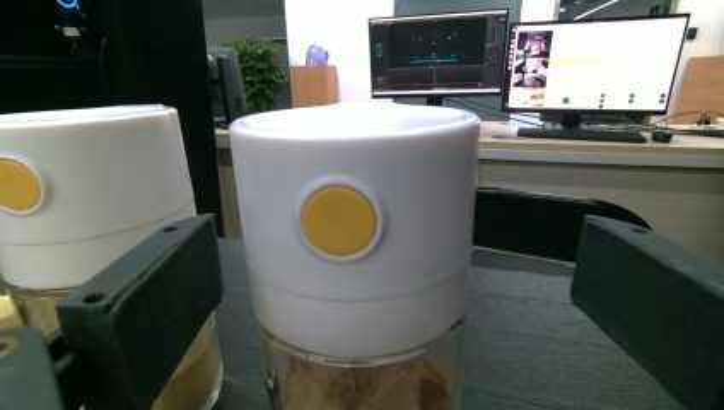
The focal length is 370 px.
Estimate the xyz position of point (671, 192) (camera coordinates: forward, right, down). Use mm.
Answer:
(1248, 1058, -38)

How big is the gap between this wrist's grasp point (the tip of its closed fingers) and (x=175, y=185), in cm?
7.3

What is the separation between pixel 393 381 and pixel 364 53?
183.93 inches

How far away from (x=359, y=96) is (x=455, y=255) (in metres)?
4.674

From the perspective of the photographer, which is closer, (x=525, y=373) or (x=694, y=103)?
(x=525, y=373)

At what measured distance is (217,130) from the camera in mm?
1781

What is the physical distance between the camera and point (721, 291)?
0.060m

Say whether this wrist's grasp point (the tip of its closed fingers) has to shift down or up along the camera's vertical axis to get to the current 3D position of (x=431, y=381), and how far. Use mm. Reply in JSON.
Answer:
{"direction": "down", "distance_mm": 37}

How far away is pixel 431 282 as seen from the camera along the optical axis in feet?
0.252

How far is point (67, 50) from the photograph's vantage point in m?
1.265

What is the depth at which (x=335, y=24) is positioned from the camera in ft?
14.378

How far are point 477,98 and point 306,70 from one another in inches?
121.35

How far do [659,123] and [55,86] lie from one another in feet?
7.624

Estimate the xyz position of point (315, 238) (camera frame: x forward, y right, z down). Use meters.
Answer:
(0.070, -0.009, 0.007)

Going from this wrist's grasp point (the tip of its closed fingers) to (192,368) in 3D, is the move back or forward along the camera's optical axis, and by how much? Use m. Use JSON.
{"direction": "forward", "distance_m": 0.018}

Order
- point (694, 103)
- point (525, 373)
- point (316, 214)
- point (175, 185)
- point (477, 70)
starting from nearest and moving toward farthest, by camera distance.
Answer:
point (316, 214) < point (175, 185) < point (525, 373) < point (477, 70) < point (694, 103)

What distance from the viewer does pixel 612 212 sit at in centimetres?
67.8

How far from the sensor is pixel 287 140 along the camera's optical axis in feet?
0.217

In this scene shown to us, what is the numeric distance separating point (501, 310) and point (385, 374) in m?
0.165

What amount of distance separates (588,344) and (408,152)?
19.0cm

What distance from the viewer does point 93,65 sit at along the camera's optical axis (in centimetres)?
131.0

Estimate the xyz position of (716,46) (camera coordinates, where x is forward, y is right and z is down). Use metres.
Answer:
(3.465, 3.333, -1.464)

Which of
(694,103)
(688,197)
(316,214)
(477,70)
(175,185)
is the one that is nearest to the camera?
(316,214)

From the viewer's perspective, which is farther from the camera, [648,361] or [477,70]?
[477,70]

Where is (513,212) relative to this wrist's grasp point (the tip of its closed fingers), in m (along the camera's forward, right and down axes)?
(0.648, 0.305, 0.013)

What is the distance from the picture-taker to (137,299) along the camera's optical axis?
62 mm

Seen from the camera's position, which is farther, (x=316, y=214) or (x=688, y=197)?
(x=688, y=197)
